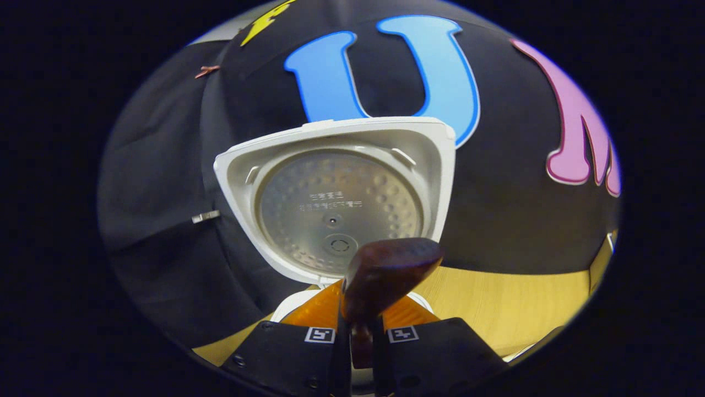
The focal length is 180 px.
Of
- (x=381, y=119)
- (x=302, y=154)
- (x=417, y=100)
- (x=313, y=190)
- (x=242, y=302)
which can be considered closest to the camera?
(x=381, y=119)

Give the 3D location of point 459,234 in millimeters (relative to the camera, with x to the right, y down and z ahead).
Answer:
(209, 68, 297)

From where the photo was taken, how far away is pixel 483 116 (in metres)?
0.15

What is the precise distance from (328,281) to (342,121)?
0.762 feet

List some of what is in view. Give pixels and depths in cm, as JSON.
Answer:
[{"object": "raised lid", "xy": [336, 198], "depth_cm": 16.3}]

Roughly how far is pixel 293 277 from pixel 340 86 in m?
0.34

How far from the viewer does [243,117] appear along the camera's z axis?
29.7 centimetres

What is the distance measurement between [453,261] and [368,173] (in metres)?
0.38

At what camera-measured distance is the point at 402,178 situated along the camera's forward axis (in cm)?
14.6

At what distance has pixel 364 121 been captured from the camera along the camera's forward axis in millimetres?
117

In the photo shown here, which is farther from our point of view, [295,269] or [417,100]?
[295,269]

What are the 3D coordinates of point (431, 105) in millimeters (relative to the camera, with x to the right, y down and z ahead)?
(103, -146, 182)

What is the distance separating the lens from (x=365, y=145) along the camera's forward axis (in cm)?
13.1

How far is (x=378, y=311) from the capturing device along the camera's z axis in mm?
75

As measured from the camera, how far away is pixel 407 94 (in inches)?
7.43

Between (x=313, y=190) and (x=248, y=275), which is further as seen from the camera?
(x=248, y=275)

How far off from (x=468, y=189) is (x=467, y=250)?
0.577ft

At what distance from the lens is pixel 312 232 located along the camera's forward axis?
7.49 inches
